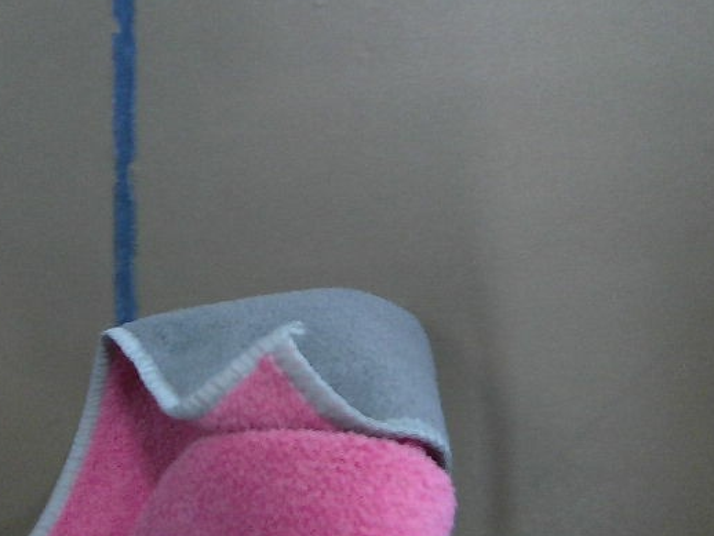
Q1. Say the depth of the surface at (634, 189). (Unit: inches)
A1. Roughly 10.2in.

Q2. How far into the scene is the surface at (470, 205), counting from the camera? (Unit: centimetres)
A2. Somewhere near 25.9cm.

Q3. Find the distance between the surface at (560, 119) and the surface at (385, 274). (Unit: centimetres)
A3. Just about 9.5cm.

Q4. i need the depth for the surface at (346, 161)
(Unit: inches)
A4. Its depth is about 10.2in.

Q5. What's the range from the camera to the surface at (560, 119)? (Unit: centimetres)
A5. 26.1cm from the camera.

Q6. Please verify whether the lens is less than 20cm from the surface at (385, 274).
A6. no

